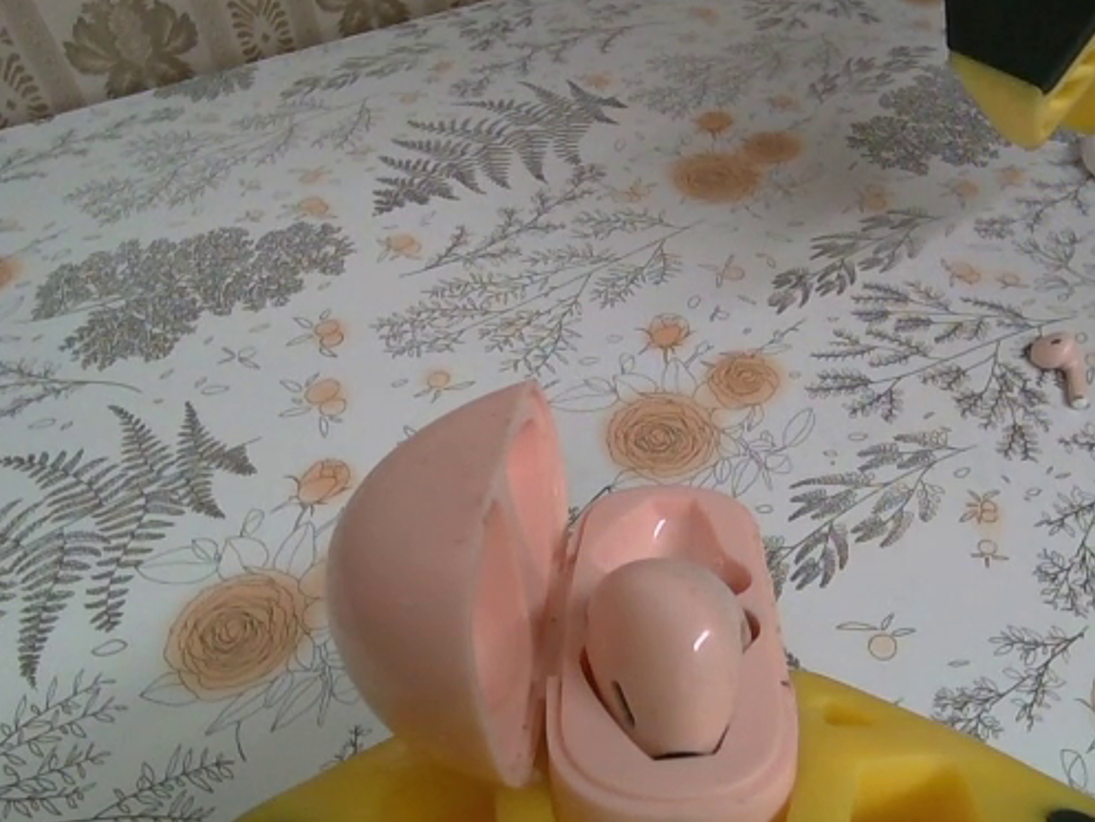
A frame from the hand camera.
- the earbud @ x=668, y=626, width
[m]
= 0.012
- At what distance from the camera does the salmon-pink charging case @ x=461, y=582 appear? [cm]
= 6.2
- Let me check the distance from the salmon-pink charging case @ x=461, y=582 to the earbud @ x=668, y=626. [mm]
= 16
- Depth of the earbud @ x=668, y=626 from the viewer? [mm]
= 64
